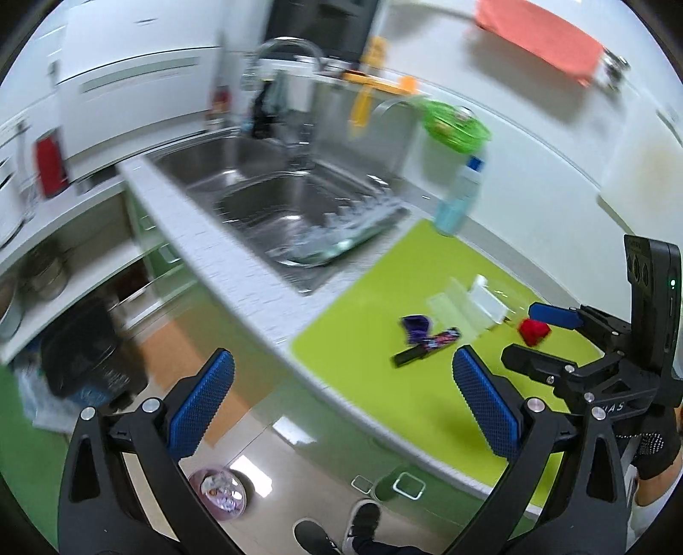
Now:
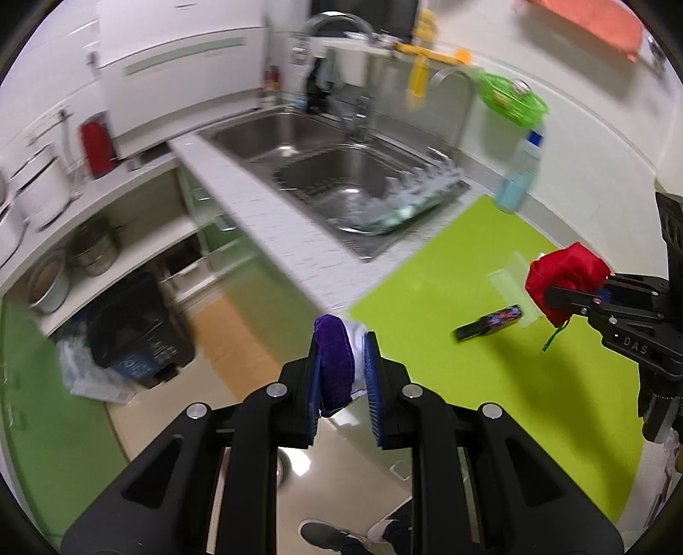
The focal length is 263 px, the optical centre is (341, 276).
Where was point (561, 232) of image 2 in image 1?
[500, 250]
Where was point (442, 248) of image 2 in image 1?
[380, 276]
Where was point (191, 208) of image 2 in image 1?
[137, 233]
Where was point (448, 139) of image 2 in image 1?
[389, 165]
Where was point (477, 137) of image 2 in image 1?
[417, 162]
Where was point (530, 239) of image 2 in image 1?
[470, 260]
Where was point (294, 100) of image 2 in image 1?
[240, 122]
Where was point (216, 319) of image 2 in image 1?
[165, 345]
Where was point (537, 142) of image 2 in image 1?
[476, 167]
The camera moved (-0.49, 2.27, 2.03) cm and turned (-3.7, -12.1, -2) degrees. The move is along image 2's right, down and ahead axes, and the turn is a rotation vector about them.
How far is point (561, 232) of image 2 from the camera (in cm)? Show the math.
In image 1: (500, 250)
Lens distortion: too large to triangulate
Estimated depth ≈ 46.4 cm
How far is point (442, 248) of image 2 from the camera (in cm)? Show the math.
In image 1: (380, 276)
Lens distortion: too large to triangulate
Estimated depth ≈ 41.4 cm
